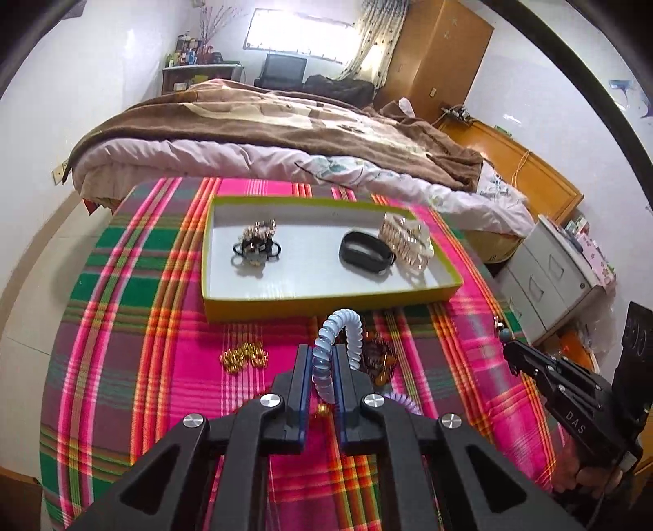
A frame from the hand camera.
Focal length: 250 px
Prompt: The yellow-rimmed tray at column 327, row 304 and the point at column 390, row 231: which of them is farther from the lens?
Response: The point at column 390, row 231

